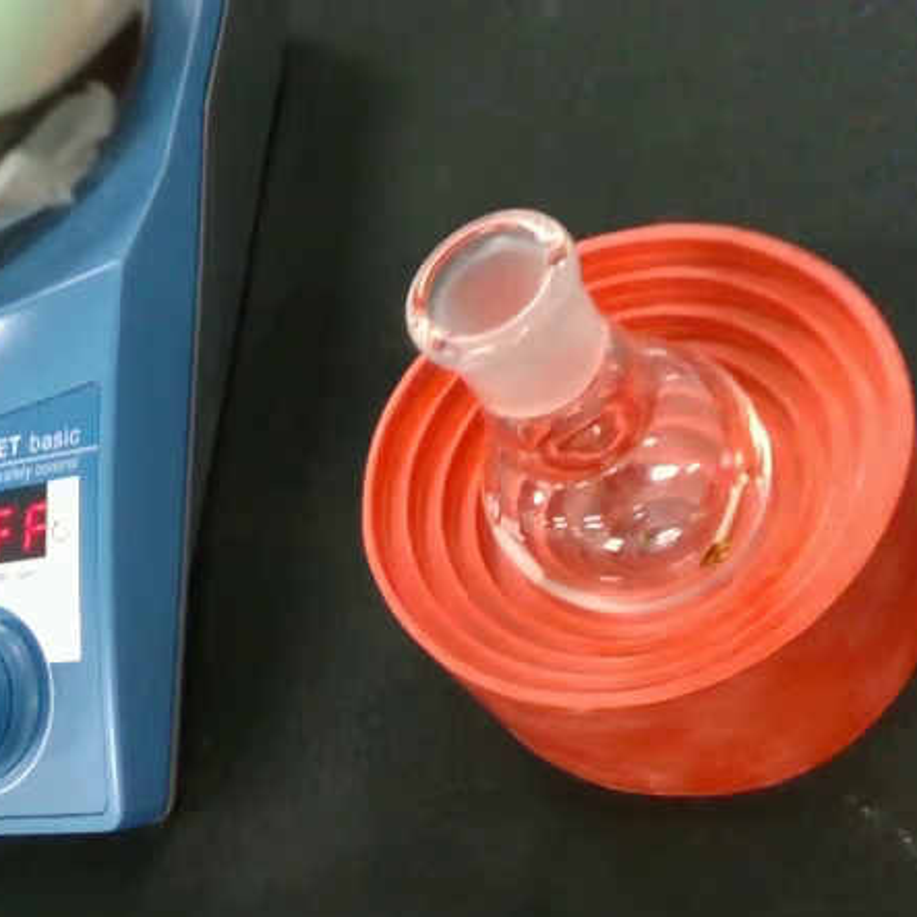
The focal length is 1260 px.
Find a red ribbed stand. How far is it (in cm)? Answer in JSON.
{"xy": [723, 694], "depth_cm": 19.1}
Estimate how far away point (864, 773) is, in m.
0.217
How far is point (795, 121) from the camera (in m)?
0.291
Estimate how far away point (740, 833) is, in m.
0.221
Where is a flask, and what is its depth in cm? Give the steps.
Pixel: (628, 454)
Opposite edges: (412, 284), (734, 570)
Size in pixels = √((734 - 412)² + (570 - 284)²) = 431 px
True size ≈ 7.2 cm
Distance = focal length · true size / size in pixels = 1260 · 7.2 / 431 = 21.0 cm
